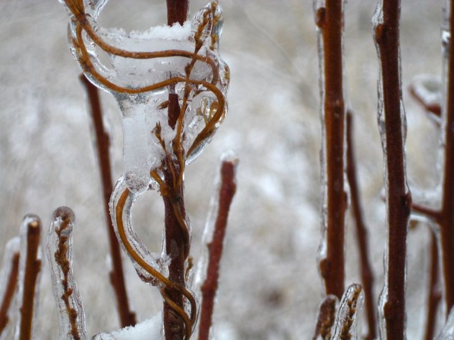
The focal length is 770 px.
Ranking the ice-covered branch @ 106,194 and pixel 63,266 by depth, the farther comes out as the ice-covered branch @ 106,194.
The distance from pixel 447,78 to the ice-covered branch @ 106,194 is 15 cm.
Pixel 140,174 lies at a distance from pixel 63,266 of about 4 cm.
Comparing pixel 447,78 and pixel 389,261, the more distant object is pixel 447,78.
Pixel 140,174 sits 23 cm from the camera.
